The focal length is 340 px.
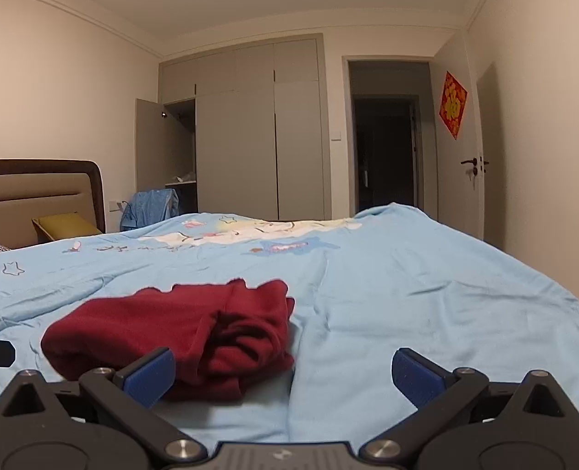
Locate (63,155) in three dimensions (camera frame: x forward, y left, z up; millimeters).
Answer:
(2137, 1713, 654)

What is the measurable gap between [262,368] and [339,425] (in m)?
0.090

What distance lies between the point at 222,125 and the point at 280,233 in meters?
2.164

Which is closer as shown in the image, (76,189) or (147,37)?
(76,189)

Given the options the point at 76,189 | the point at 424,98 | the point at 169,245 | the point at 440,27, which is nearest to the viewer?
the point at 169,245

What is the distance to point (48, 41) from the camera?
5.935 ft

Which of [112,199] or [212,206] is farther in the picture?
[212,206]

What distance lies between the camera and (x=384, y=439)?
59 mm

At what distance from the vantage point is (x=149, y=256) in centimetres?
96.4

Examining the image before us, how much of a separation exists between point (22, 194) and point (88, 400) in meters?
2.168

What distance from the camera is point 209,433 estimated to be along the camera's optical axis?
22.0cm

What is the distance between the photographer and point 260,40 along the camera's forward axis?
2.984 m

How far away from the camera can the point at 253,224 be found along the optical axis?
1756mm

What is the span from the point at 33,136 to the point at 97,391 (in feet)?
8.566

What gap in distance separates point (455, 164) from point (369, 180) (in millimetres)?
1979

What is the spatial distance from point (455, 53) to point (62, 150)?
305.0 cm

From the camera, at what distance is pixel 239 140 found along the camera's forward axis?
311.3cm

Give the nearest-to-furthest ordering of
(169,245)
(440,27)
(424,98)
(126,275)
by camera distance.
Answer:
(126,275) < (169,245) < (440,27) < (424,98)

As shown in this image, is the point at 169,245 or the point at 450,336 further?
the point at 169,245

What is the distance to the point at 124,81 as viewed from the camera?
9.009 ft

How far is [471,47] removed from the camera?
8.246 ft

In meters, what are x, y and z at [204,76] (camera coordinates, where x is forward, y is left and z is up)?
(3.134, 0.850, 1.631)

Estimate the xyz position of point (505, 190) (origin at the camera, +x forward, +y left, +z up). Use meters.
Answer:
(2.229, -1.659, 0.383)
